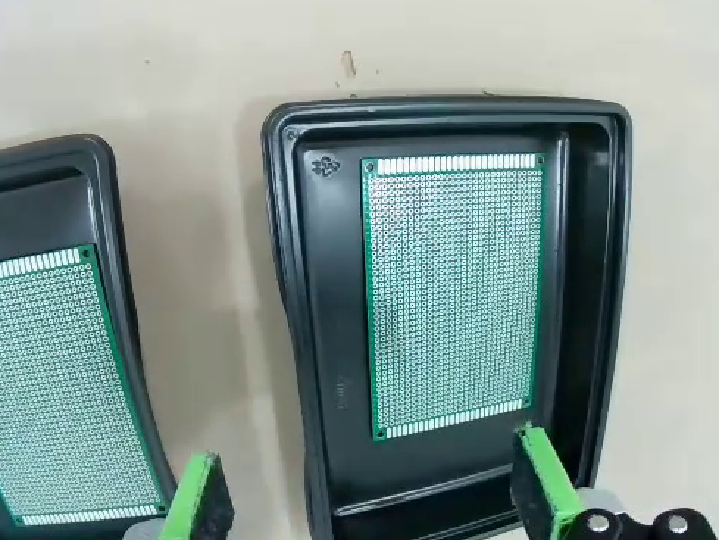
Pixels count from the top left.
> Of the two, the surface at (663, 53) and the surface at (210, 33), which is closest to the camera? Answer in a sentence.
The surface at (210, 33) is nearer the lens.
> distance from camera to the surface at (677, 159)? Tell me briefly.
Close to 0.231m.
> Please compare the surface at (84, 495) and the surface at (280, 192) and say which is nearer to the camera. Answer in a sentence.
That's the surface at (280, 192).
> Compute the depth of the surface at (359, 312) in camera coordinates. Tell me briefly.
Roughly 0.205m.
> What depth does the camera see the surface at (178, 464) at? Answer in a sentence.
It's roughly 0.200m from the lens.
